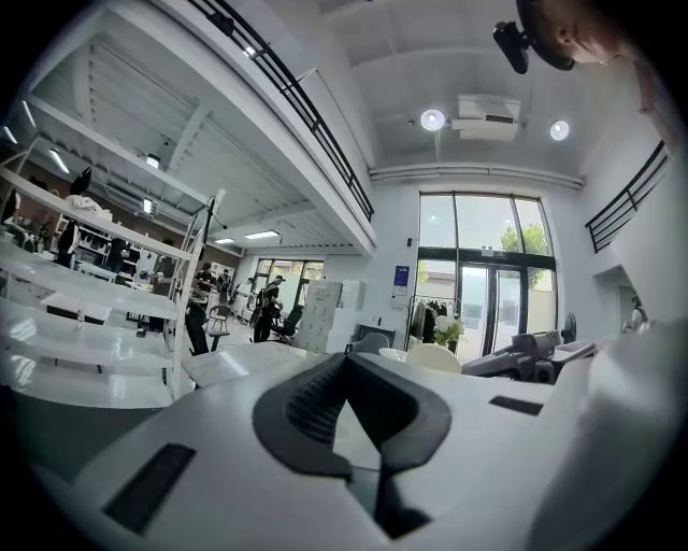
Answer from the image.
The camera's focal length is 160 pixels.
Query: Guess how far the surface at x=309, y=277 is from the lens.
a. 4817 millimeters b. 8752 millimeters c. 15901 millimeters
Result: a.
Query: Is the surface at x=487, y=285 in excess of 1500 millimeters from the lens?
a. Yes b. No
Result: a.
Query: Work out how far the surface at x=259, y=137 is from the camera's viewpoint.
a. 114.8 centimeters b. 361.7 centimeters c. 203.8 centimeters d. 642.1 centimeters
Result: a.
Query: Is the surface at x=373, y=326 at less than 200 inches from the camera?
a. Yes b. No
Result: a.
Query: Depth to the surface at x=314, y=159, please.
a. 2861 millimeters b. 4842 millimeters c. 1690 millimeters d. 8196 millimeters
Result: c.
